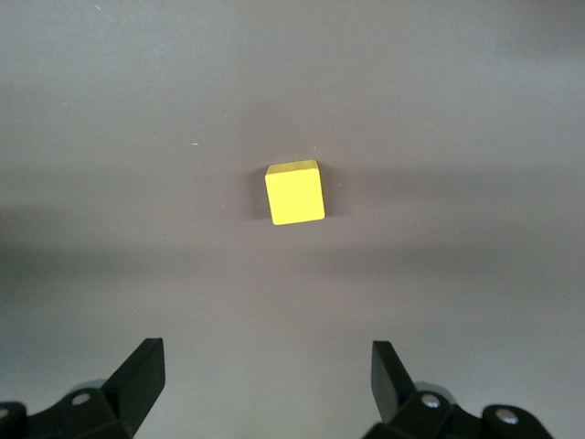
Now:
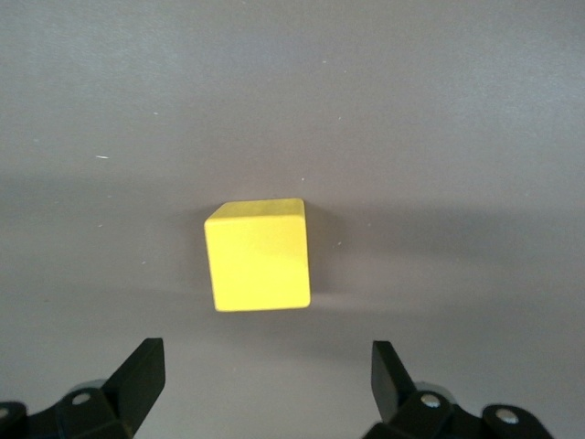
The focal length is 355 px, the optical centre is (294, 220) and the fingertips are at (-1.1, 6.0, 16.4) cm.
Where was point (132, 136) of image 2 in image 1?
[211, 130]
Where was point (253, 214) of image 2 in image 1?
[290, 170]
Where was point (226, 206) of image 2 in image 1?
[271, 167]
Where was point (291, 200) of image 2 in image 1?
[309, 161]
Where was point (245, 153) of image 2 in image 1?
[279, 134]
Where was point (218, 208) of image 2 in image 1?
[268, 169]
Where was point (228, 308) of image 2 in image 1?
[281, 223]
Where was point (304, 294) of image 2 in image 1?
[322, 211]
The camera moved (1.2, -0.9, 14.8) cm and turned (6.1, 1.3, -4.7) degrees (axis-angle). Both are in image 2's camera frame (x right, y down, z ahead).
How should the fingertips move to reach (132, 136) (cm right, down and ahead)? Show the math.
Match in image 1: (211, 130)
Lens distortion: small
With the camera's turn undone = (211, 130) rotated by (-6.1, -1.3, 4.7) degrees = (210, 162)
Shift in x = 210 - 132 = 78 px
Pixels from centre = 210 - 294 = -84 px
Depth = (focal length · move right - pixels from centre · move ahead) / shift = (355 · 1.2 - (-84) · 14.8) / 78 = (426 - (-1243.2)) / 78 = 1669.2 / 78 = 21.4 cm
Right of the camera = (x - centre x) · depth / focal length = (132 - 294) · 21.4 / 355 = -9.8 cm
Down from the camera = (y - centre y) · depth / focal length = (136 - 220) · 21.4 / 355 = -5.1 cm
Offset = (right, down, depth) - fingertips = (-9.8, -5.1, 21.4) - (-1.1, 6.0, 16.4) = (-8.7, -11.1, 5.0) cm
Between the fingers? no
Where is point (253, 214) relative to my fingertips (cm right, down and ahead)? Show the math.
Match in image 1: (290, 170)
Lens distortion: small
With the camera's turn undone = (290, 170) rotated by (-6.1, -1.3, 4.7) degrees = (285, 208)
Shift in x = 285 - 253 = 32 px
Pixels from centre = 285 - 294 = -9 px
Depth = (focal length · move right - pixels from centre · move ahead) / shift = (355 · 1.2 - (-9) · 14.8) / 32 = (426 - (-133.2)) / 32 = 559.2 / 32 = 17.5 cm
Right of the camera = (x - centre x) · depth / focal length = (253 - 294) · 17.5 / 355 = -2.0 cm
Down from the camera = (y - centre y) · depth / focal length = (214 - 220) · 17.5 / 355 = -0.3 cm
Offset = (right, down, depth) - fingertips = (-2.0, -0.3, 17.5) - (-1.1, 6.0, 16.4) = (-0.9, -6.3, 1.1) cm
Between the fingers? no
